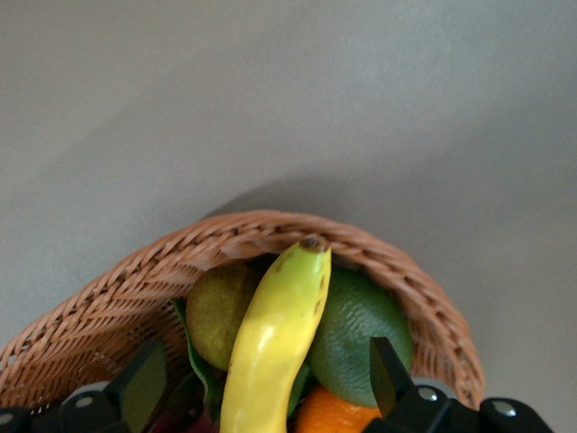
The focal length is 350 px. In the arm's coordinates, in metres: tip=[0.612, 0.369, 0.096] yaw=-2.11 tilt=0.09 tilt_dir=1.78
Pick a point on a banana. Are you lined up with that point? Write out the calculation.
Banana: at (275, 345)
Spot straight below the gripper: (269, 335)
Gap right in the picture: about 0.003 m
Gap up in the picture: about -0.005 m
Picture right, in the arm's axes = (cos(yaw), sin(yaw)) = (cos(-2.11), sin(-2.11)) = (-0.513, -0.858)
Picture up, in the arm's axes = (-sin(yaw), cos(yaw)) = (0.858, -0.513)
Move = gap right * picture right + gap up * picture up = 0.003 * (-0.513, -0.858) + (-0.005) * (0.858, -0.513) = (-0.006, 0.000) m
Goal = tip + move = (0.612, 0.369) + (-0.006, 0.000) = (0.606, 0.369) m
Length of the move = sqrt((-0.006)^2 + 0.000^2) = 0.006 m
Lined up (within 0.02 m)? 0.006 < 0.02, so yes
